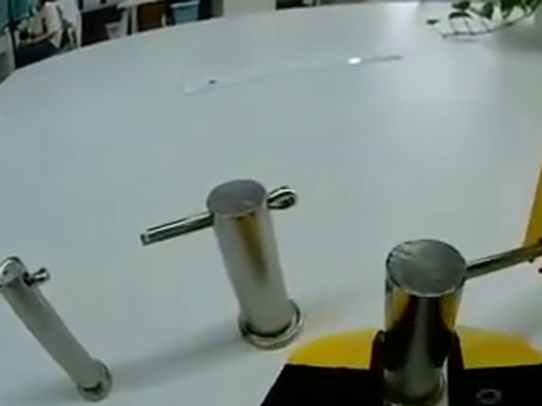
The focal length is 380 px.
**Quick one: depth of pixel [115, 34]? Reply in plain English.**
417.2 centimeters.

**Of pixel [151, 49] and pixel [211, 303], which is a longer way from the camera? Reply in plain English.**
Pixel [151, 49], I'd say.

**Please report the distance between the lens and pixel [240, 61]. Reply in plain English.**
Around 50.6 centimeters.

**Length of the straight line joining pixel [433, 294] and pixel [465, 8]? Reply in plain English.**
Best guess: 66.3 centimeters.

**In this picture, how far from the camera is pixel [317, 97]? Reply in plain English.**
About 35.8 centimeters.

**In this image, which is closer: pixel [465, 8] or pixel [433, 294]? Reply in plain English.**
Pixel [433, 294], I think.

